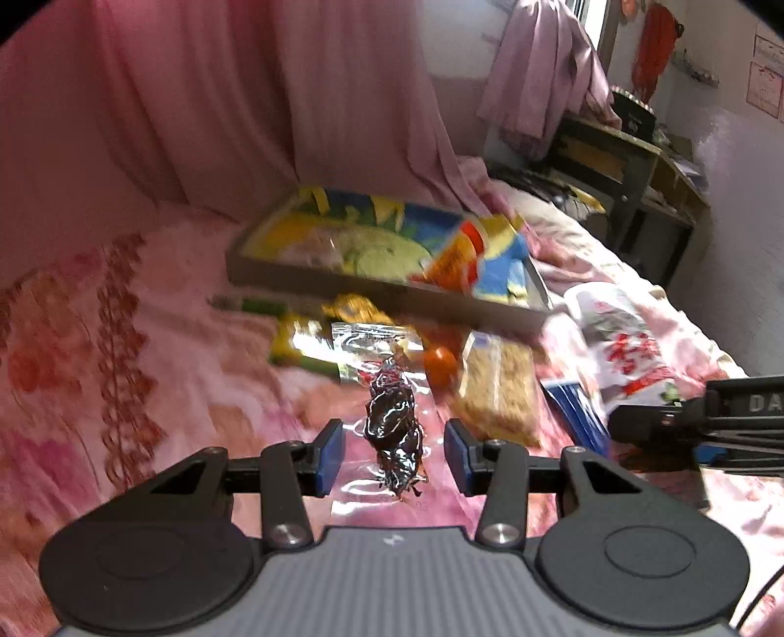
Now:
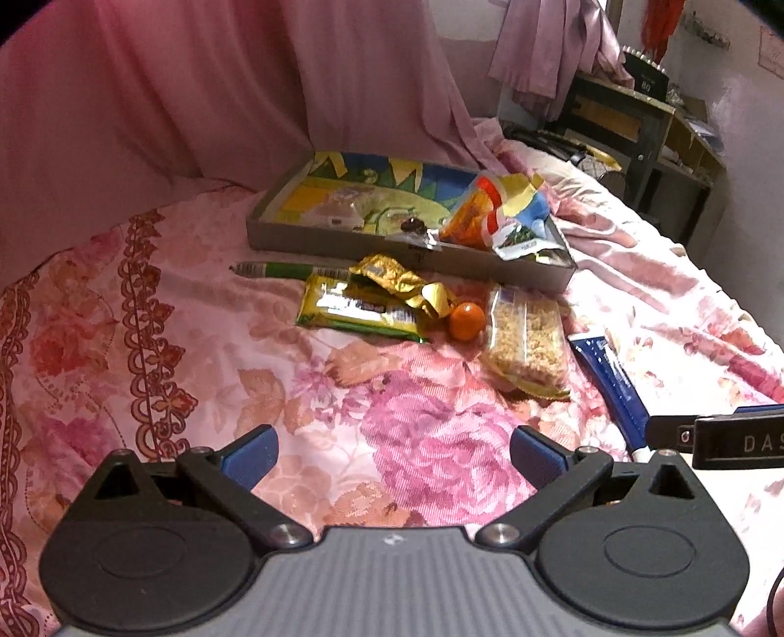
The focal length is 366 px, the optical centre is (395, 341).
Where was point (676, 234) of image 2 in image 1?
[657, 275]
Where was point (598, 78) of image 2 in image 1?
[585, 118]
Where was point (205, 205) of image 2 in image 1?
[187, 232]
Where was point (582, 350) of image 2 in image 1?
[555, 396]
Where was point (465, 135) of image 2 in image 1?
[450, 175]
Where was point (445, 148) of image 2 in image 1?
[429, 188]
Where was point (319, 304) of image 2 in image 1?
[290, 343]
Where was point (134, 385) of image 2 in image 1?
[106, 412]
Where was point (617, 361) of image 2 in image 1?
[590, 407]
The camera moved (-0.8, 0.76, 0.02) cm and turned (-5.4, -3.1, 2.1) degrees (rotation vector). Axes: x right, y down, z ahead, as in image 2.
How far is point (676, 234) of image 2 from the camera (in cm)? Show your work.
Match in image 1: (657, 275)
Lens distortion: too large to triangulate
Depth ≈ 146.0 cm
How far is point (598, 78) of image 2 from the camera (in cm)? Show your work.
Match in image 1: (585, 118)
Lens distortion: too large to triangulate
Depth ≈ 66.5 cm
